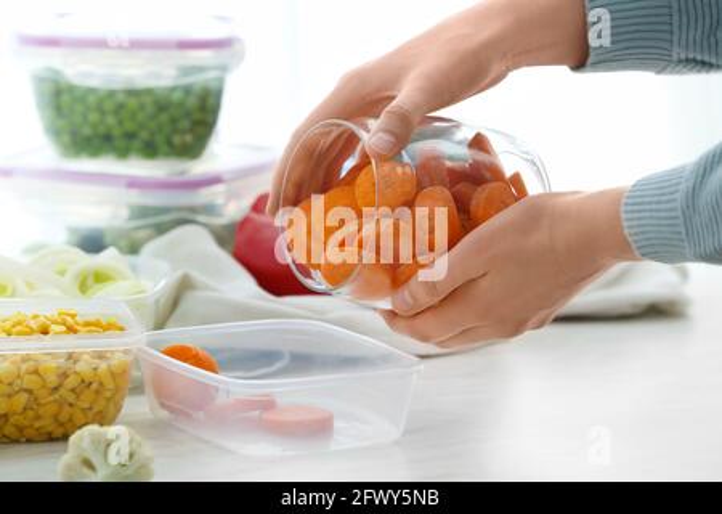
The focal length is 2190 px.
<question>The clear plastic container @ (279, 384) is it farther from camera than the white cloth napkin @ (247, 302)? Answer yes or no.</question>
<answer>No.</answer>
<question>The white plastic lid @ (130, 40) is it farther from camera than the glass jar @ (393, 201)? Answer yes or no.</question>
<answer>Yes.</answer>
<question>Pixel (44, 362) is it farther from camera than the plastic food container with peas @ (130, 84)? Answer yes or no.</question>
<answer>No.</answer>
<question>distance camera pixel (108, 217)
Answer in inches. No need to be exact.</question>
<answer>69 in.</answer>
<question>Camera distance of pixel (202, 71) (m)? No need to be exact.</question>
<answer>1.80 m.</answer>
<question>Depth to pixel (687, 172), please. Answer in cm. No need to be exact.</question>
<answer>127 cm.</answer>
